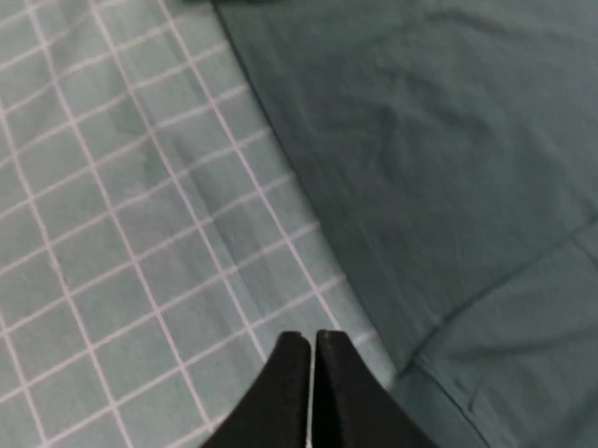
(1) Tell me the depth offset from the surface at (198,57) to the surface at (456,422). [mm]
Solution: -104
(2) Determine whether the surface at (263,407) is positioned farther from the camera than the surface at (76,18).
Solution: No.
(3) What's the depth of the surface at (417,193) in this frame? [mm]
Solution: 355
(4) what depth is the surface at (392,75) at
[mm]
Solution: 385
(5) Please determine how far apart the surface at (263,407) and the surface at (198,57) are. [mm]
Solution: 369
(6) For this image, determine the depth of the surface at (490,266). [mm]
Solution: 335
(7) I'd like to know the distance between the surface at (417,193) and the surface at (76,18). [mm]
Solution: 298
